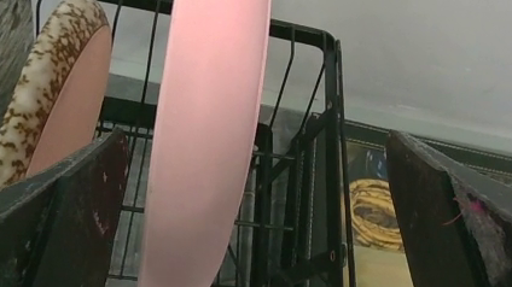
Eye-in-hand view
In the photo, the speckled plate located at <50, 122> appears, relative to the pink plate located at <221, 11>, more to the left.
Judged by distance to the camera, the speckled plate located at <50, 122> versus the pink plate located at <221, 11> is farther.
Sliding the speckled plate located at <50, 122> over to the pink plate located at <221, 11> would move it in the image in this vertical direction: up.
